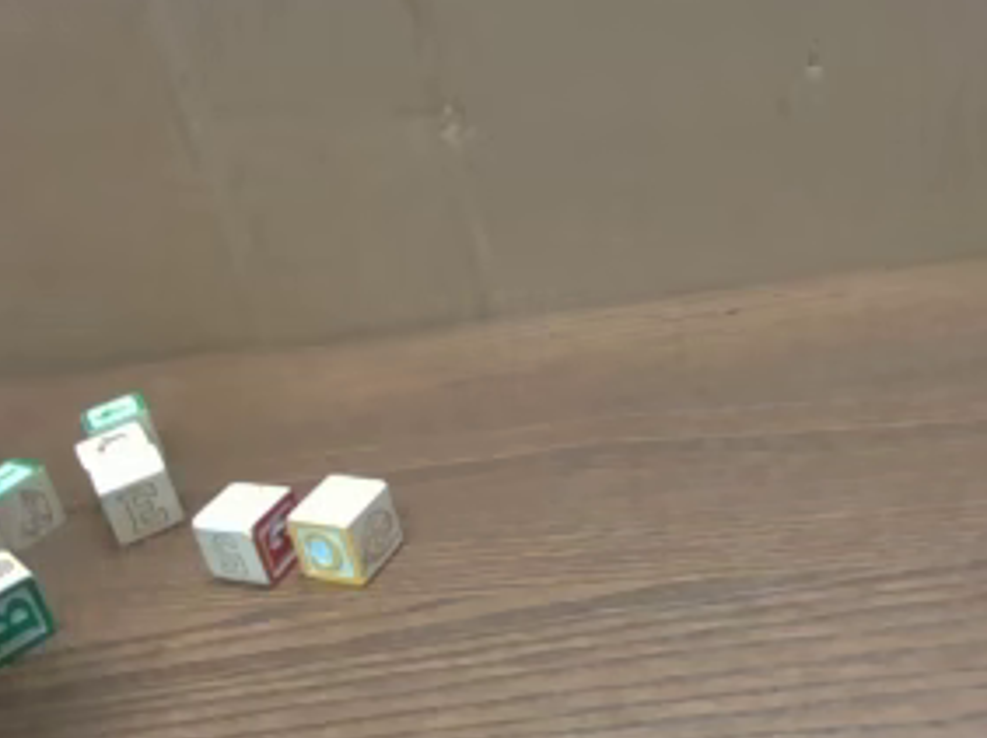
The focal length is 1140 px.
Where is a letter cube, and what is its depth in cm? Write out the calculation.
Position in the image: (344, 522)
Edges: (305, 570), (387, 489)
Span in the image = sqrt((387 - 305)^2 + (570 - 489)^2) = 115 px
Actual span: about 4.6 cm
Distance from the camera = focal length * actual span / span in the image = 1140 * 4.6 / 115 = 45.6 cm
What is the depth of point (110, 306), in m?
0.709
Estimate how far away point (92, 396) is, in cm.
67.6
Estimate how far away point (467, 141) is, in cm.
61.4
